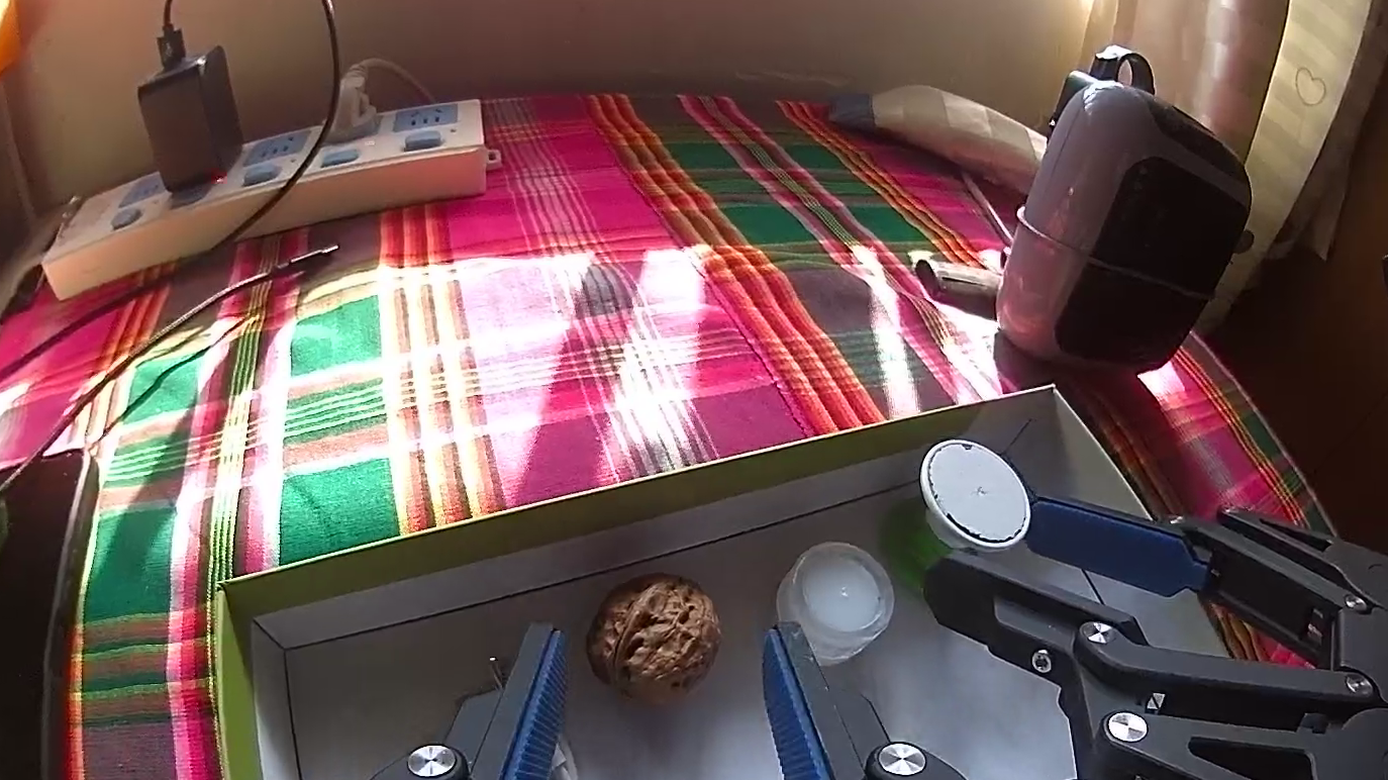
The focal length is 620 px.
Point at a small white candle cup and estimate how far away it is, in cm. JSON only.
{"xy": [835, 603], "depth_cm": 13.8}
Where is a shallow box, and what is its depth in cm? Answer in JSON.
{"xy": [421, 574], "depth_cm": 12.7}
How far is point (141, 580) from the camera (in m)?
0.133
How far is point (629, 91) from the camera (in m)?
0.394
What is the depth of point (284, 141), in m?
0.245
